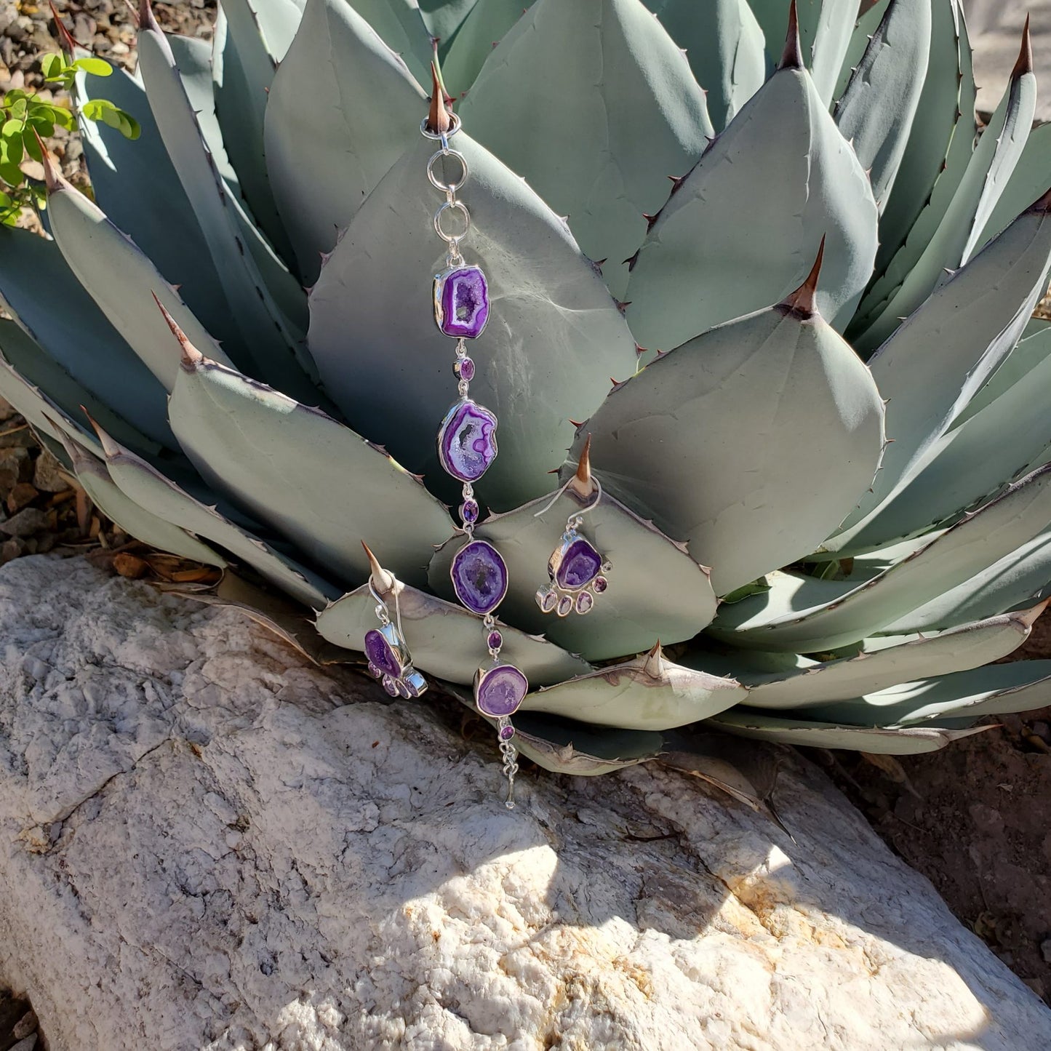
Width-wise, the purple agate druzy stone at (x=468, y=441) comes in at 0.016 meters.
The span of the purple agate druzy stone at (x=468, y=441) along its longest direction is 0.023 meters.
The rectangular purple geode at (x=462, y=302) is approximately 0.015 meters in width.
